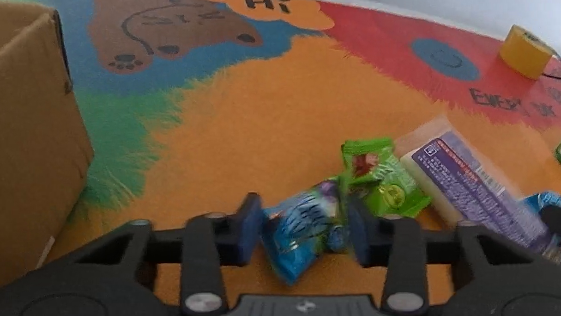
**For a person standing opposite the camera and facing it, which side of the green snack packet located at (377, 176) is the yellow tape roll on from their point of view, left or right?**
left

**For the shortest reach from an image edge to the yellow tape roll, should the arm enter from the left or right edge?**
right

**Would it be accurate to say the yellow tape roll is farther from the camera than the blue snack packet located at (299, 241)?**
yes

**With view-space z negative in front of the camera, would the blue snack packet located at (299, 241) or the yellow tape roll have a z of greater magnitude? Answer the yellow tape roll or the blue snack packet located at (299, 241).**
the yellow tape roll

